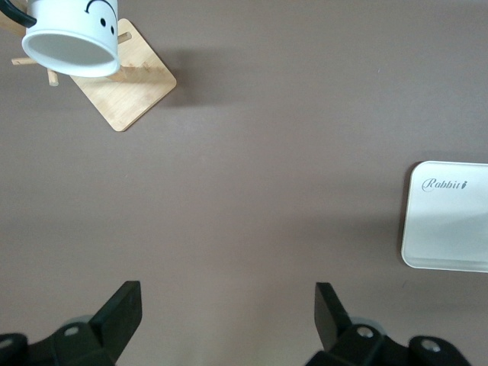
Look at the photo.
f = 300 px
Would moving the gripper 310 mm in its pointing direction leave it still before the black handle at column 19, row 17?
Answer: no
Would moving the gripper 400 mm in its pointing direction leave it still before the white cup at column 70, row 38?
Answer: no
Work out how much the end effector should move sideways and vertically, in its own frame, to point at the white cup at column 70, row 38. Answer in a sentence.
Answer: It's 168 mm to the left and 200 mm up in the gripper's frame.
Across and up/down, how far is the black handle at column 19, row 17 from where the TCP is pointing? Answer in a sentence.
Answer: 199 mm to the left and 208 mm up should do it.
